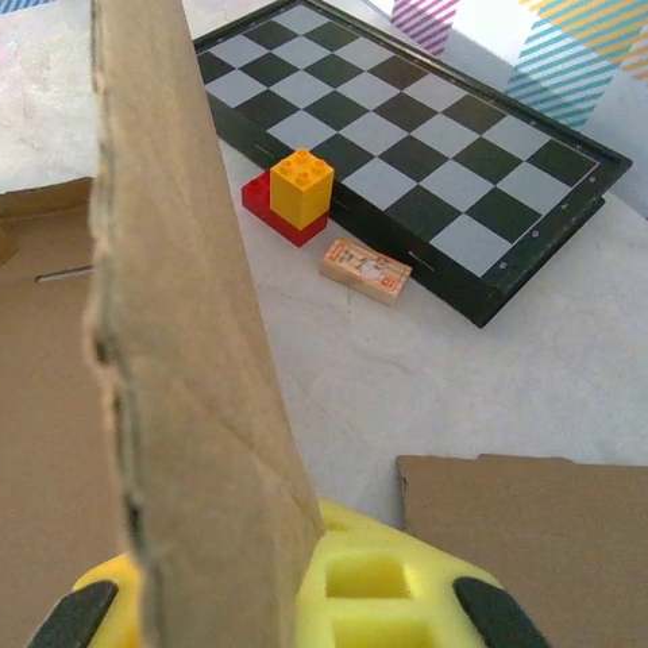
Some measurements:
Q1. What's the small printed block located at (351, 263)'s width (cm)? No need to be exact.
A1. 3

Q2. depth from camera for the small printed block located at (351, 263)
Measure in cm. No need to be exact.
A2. 38

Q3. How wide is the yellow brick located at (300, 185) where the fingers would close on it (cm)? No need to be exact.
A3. 5

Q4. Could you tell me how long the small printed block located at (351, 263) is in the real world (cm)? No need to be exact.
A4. 6

